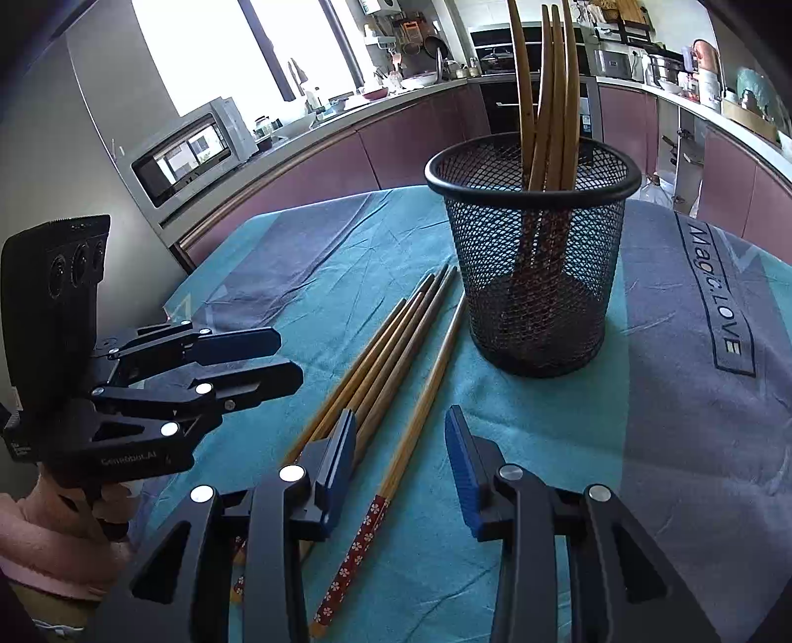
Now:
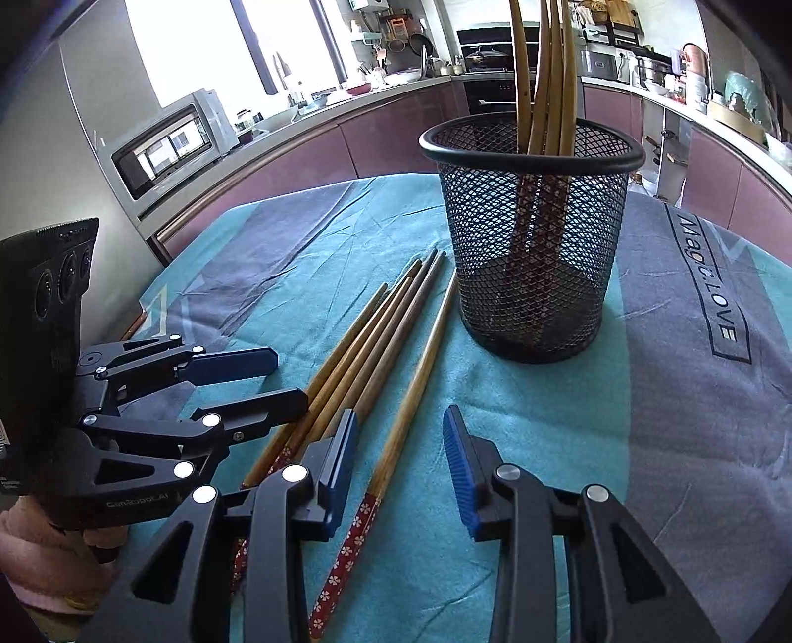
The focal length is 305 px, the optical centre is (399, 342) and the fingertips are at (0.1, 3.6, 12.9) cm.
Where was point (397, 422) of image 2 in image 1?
[406, 431]
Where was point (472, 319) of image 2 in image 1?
[479, 336]
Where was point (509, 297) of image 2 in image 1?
[513, 315]
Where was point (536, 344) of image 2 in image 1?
[539, 360]
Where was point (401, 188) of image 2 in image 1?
[417, 201]
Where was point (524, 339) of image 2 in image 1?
[527, 355]
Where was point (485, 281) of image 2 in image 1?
[490, 300]
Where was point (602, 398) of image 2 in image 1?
[601, 412]
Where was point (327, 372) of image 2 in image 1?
[344, 383]
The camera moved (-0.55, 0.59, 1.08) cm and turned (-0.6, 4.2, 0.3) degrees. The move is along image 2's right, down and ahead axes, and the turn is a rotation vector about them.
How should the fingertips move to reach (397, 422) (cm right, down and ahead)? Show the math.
In image 1: (406, 431)
Lens distortion: too large to triangulate
Depth by eye ≈ 13.0 cm
Right of the camera = (x − centre x) × depth ÷ focal length = (397 − 399) × 13.0 ÷ 305 = -0.1 cm
Down from the camera = (y − centre y) × depth ÷ focal length = (422 − 342) × 13.0 ÷ 305 = 3.4 cm
Offset = (right, down, depth) − fingertips = (-0.1, 3.4, 13.0) − (0.1, 3.6, 12.9) = (-0.2, -0.2, 0.1) cm
Is that point where the fingertips would close? yes
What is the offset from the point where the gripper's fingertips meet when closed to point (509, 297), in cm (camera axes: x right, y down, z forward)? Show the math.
In image 1: (513, 315)
Lens distortion: small
Without the rotation = (513, 315) rotated by (0.6, -4.2, -0.3) degrees = (488, 312)
Shift in x = 488 − 509 = -21 px
Pixels from centre = 488 − 399 = 89 px
Depth = (focal length × move right − pixels from centre × move ahead) ÷ shift = (305 × (-0.55) − 89 × 1.08) ÷ (-21) = (-167.75 − 96.12) ÷ (-21) = -263.87 ÷ (-21) = 12.6 cm
Right of the camera ≈ 4.8 cm
Down from the camera ≈ -2.0 cm
Offset = (right, down, depth) − fingertips = (4.8, -2.0, 12.6) − (0.1, 3.6, 12.9) = (4.7, -5.6, -0.3) cm
Is that point where the fingertips would close? no
